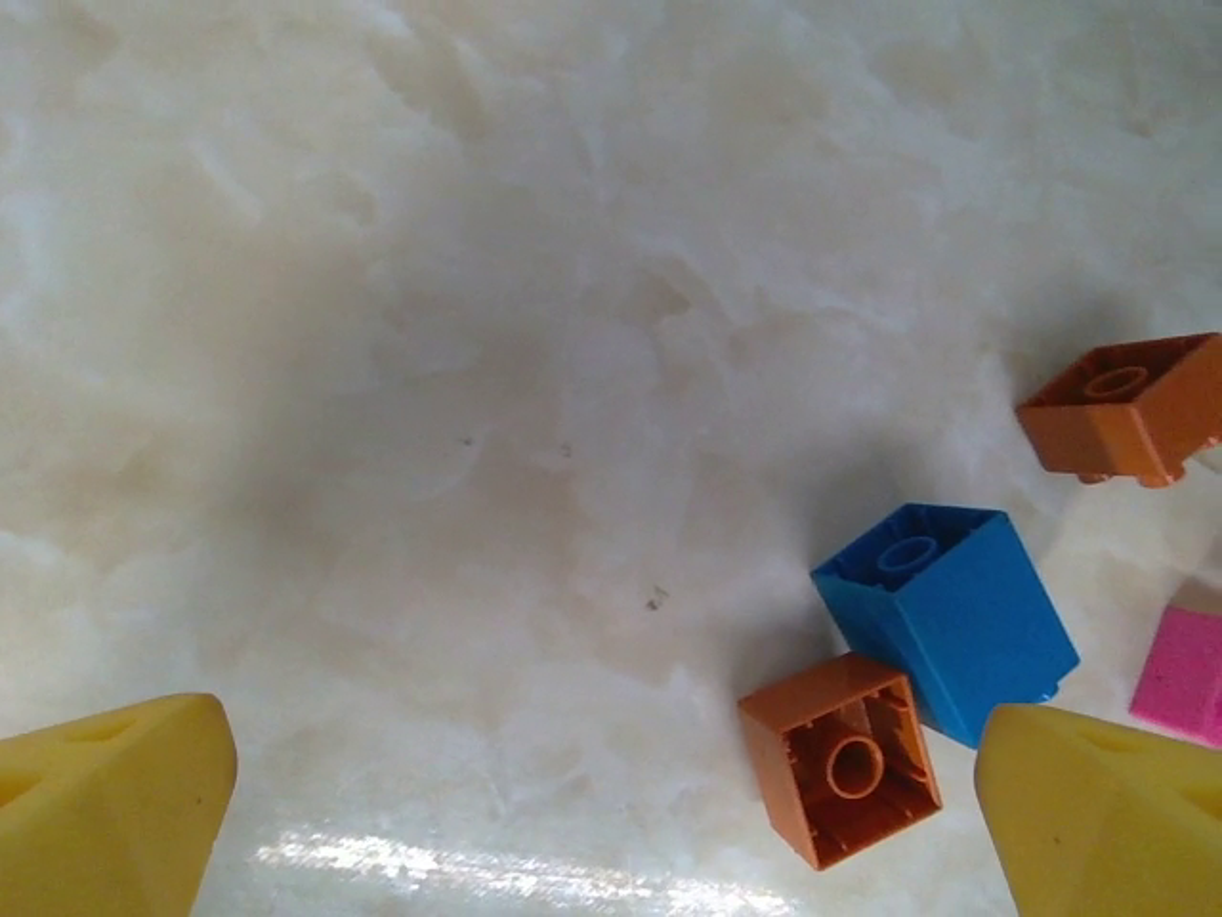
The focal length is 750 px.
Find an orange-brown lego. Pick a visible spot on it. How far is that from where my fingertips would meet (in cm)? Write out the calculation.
Where the fingertips would meet: pixel (604, 739), depth ≈ 9.4 cm
Orange-brown lego: pixel (833, 730), depth ≈ 15.6 cm
Forward = object depth - fingertip depth = 15.6 - 9.4 = 6.2 cm
Right of the fingertips ≈ 4.8 cm
Down from the fingertips ≈ 2.1 cm
Distance = sqrt(forward^2 + right^2 + down^2) = sqrt(6.2^2 + 4.8^2 + 2.1^2) = 8.1 cm
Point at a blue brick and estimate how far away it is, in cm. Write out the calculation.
Pixel: (940, 597)
Edge pixels: (886, 662), (1032, 564)
Size in the image = sqrt((1032 - 886)^2 + (662 - 564)^2) = 176 px
Physical size ≈ 3.6 cm
Depth = focal length * physical size / size in the image = 750 * 3.6 / 176 = 15.3 cm
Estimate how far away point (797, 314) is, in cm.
17.5
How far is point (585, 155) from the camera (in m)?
0.16
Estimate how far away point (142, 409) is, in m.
0.14
